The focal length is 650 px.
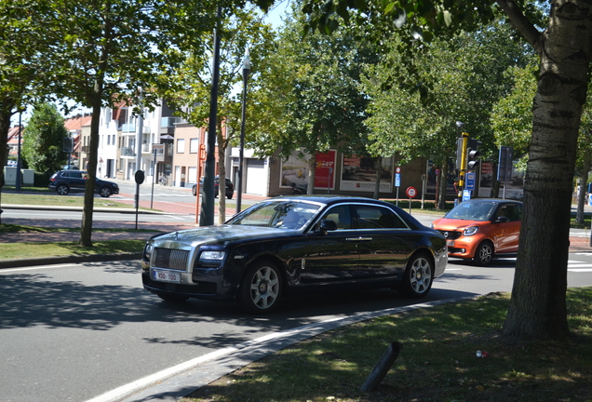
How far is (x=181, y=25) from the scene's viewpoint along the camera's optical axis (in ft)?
45.3

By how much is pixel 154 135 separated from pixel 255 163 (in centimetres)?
2307

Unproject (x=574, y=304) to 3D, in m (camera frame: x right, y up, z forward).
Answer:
(3.86, -1.44, 9.07)

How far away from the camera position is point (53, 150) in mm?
49688

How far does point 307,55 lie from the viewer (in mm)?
48375

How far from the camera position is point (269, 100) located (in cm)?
2220

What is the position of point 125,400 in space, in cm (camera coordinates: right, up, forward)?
(-125, -147, 480)

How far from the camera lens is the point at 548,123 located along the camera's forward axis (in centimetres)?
600

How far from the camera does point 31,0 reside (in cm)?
1312

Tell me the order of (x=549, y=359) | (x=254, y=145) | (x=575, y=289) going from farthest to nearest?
(x=254, y=145), (x=575, y=289), (x=549, y=359)

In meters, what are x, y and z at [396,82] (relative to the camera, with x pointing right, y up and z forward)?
(1.54, 1.81, 9.97)

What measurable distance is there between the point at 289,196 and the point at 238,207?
1172cm

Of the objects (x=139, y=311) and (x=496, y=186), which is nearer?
(x=139, y=311)

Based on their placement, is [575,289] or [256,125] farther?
[256,125]

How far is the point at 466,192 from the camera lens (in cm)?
2481

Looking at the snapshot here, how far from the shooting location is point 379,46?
10727 millimetres

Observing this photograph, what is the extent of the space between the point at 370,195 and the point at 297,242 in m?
59.0

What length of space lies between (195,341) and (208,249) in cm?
140

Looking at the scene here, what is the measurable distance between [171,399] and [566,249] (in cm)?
389

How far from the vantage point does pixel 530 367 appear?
5363 mm

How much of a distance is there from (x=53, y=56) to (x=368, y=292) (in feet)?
26.8

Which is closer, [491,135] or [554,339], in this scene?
[554,339]

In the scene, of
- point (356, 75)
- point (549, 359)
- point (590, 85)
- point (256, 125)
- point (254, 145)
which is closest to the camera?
point (549, 359)
